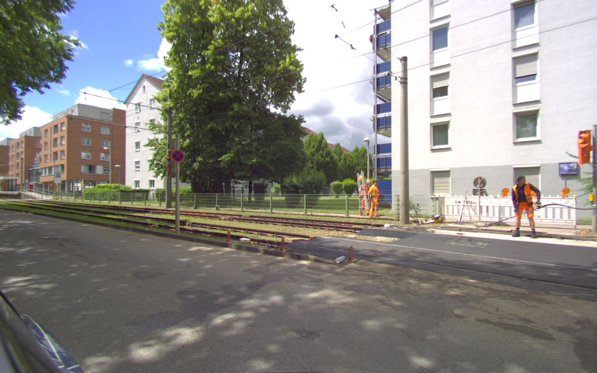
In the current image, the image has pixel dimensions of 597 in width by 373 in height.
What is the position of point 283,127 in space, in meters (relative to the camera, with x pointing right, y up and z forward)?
(-0.78, 4.21, 23.20)

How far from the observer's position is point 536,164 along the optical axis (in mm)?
15103

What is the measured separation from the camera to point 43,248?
7587mm

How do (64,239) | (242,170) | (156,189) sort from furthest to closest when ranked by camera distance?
(156,189), (242,170), (64,239)

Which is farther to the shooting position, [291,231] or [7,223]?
[7,223]

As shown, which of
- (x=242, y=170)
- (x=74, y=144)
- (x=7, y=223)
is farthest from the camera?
(x=74, y=144)

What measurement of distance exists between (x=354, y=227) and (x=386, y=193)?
10.4 metres

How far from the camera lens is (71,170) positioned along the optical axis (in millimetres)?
61689

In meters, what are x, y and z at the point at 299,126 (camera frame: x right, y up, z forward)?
(0.45, 4.67, 25.34)

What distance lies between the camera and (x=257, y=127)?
26947 millimetres

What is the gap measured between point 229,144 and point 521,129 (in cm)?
1779

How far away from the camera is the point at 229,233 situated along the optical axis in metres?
11.6

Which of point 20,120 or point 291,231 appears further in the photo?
point 20,120

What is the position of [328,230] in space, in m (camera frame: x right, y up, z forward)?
(1.28, -1.65, 11.61)

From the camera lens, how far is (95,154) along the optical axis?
214 feet

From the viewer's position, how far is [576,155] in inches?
560

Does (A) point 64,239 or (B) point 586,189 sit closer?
(A) point 64,239

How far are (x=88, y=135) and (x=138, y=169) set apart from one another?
28540mm

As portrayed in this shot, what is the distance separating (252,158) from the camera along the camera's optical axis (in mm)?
21836

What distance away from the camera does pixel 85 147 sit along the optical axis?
6367 cm

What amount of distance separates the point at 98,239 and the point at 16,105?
31.4 meters

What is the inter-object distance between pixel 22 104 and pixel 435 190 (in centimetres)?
3837

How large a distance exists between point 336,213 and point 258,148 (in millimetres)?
10124
